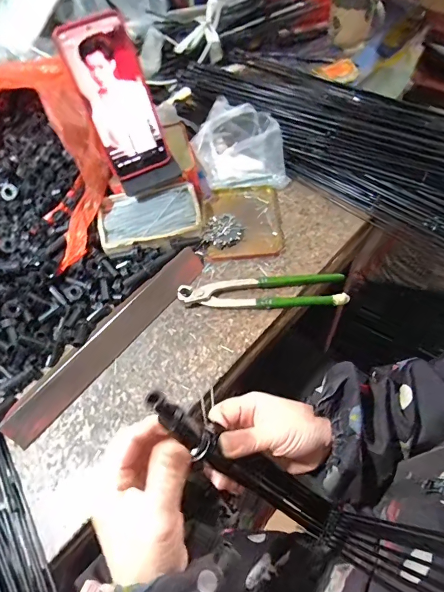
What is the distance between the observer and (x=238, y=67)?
2.377ft

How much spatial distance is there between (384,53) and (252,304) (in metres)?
0.828

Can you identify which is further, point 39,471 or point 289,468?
point 39,471

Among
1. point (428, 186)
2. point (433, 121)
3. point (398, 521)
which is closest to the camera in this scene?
point (398, 521)

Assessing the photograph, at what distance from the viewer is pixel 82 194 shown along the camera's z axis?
52.9cm

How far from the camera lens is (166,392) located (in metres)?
0.443

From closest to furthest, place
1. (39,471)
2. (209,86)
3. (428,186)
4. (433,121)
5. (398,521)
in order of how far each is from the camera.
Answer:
(398,521)
(39,471)
(428,186)
(433,121)
(209,86)

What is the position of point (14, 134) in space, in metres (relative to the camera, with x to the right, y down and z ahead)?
(-0.297, -0.231, 0.594)

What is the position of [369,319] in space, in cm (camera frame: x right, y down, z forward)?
(24.5, 4.0, 65.6)

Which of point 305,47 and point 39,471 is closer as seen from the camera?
point 39,471

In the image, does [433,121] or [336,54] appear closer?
[433,121]

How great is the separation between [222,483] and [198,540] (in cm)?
4.3

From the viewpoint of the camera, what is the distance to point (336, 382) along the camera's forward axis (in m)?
0.328

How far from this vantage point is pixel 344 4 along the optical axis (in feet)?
2.589

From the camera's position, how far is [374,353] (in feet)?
2.136

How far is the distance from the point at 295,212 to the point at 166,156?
0.189 m

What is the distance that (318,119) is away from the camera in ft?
1.929

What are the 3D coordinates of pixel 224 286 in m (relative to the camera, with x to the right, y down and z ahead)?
(0.003, -0.011, 0.491)

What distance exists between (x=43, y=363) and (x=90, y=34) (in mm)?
367

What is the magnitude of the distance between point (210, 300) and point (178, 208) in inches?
5.75

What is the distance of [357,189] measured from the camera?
554 millimetres

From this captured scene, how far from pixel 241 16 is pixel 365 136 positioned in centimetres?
35.8

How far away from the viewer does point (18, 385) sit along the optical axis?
1.493 ft
